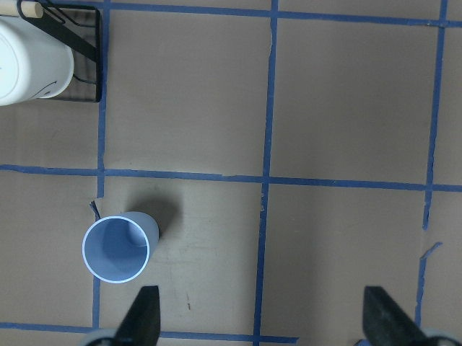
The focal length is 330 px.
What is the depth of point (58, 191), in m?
0.485
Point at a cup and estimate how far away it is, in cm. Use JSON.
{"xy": [119, 243], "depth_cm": 46.8}
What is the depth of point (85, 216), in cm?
48.8
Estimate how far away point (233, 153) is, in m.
0.484
